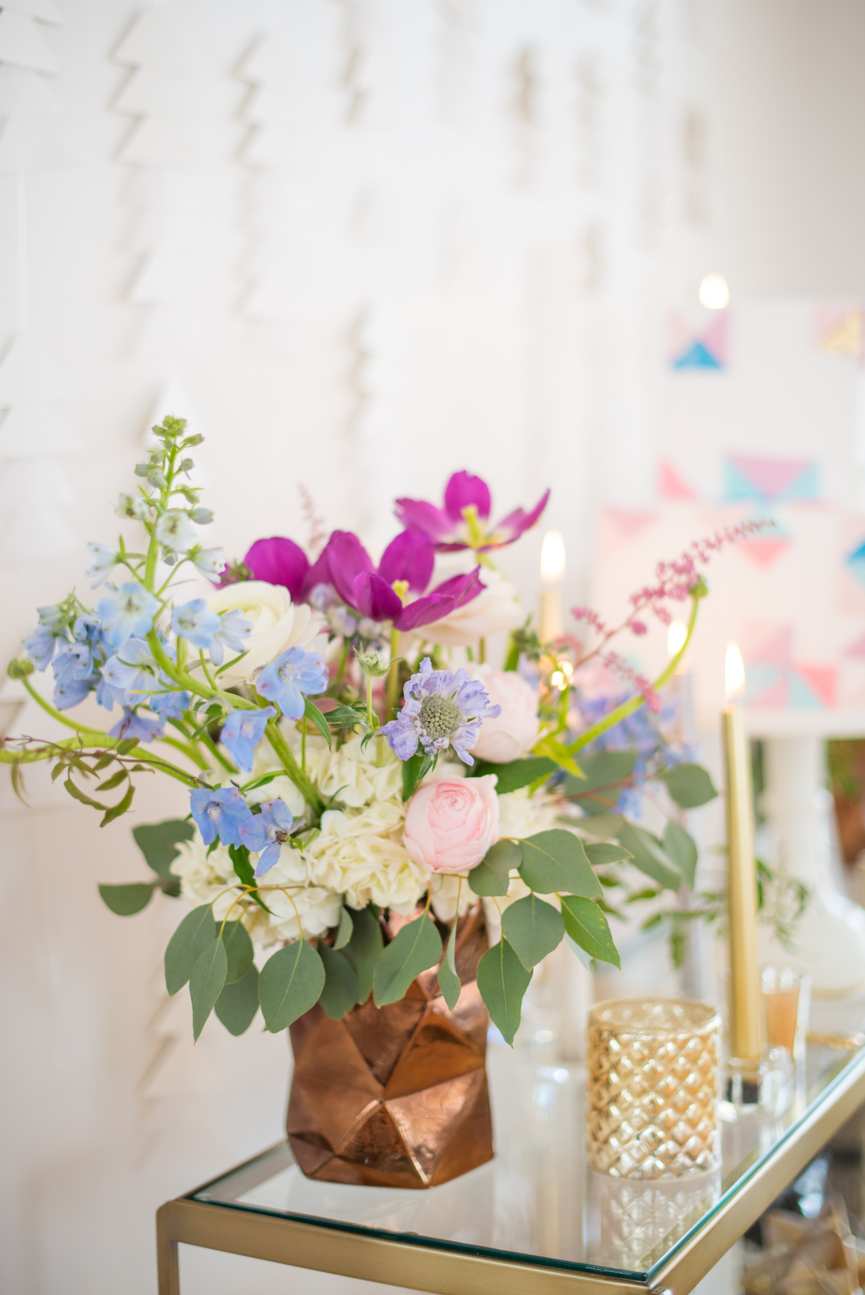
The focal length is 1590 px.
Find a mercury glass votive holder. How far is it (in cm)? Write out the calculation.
Position in the image: (653, 1088)
Opposite edges: (651, 1179), (654, 999)
Apparent span = √((654 − 651)² + (1179 − 999)²) = 180 px
Real span ≈ 10.5 cm
Depth = focal length × real span ÷ apparent span = 1590 × 10.5 ÷ 180 = 92.8 cm
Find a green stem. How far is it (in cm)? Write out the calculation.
Position in the image: (637, 699)
Opposite edges: (574, 754), (701, 595)
Apparent span = √((701 − 574)² + (754 − 595)²) = 203 px
Real span ≈ 12.0 cm
Depth = focal length × real span ÷ apparent span = 1590 × 12.0 ÷ 203 = 94.0 cm
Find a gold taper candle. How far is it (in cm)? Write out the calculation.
Position in the image: (741, 873)
Opposite edges: (733, 644), (749, 1060)
Apparent span = √((749 − 733)² + (1060 − 644)²) = 416 px
Real span ≈ 27.6 cm
Depth = focal length × real span ÷ apparent span = 1590 × 27.6 ÷ 416 = 105.5 cm
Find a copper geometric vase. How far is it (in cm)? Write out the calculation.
Position in the image: (395, 1084)
Opposite edges: (323, 1180), (486, 934)
Apparent span = √((486 − 323)² + (1180 − 934)²) = 295 px
Real span ≈ 16.9 cm
Depth = focal length × real span ÷ apparent span = 1590 × 16.9 ÷ 295 = 91.1 cm
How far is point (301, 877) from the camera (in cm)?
86.1
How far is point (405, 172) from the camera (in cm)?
130.7
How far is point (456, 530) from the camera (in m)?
1.00
